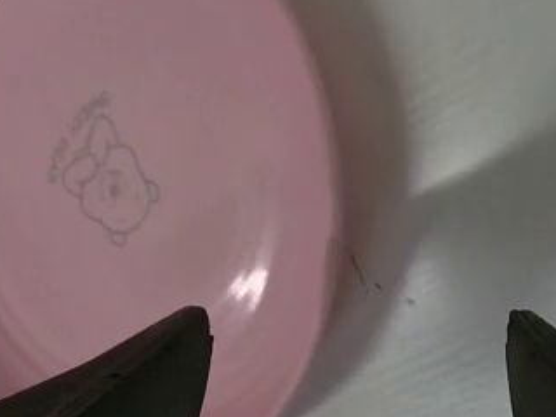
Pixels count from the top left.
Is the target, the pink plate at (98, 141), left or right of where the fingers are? Left
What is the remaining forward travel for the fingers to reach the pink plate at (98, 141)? 9.1 centimetres
